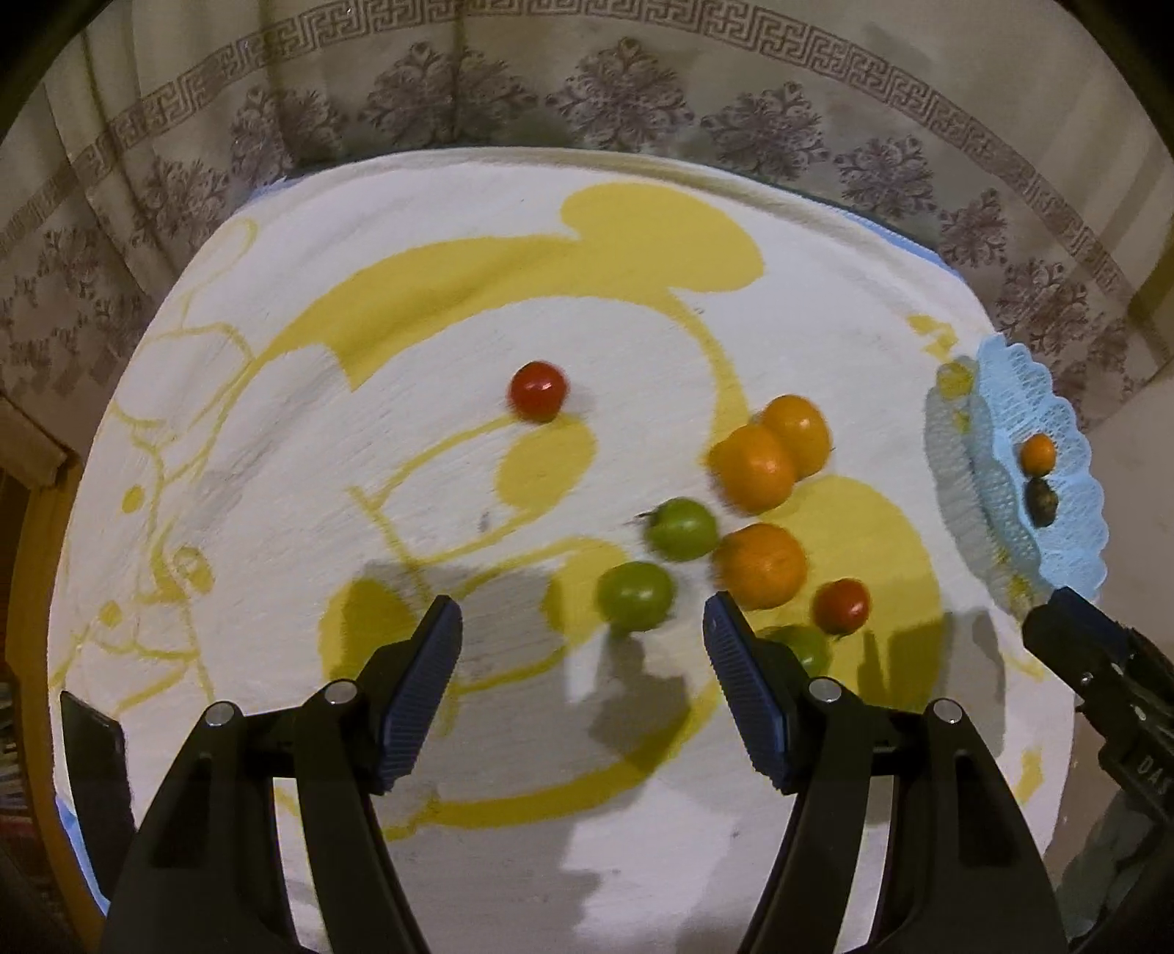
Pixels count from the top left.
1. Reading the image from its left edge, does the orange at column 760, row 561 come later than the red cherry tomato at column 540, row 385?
yes
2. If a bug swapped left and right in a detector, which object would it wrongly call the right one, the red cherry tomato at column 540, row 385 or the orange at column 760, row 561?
the red cherry tomato
